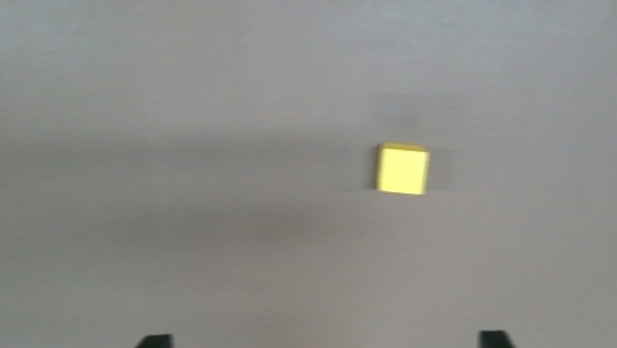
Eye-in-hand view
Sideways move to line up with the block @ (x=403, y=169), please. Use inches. Estimate: 2.4 in to the right.
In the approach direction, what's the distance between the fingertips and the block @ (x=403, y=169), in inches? 16.5 in in the pointing direction.
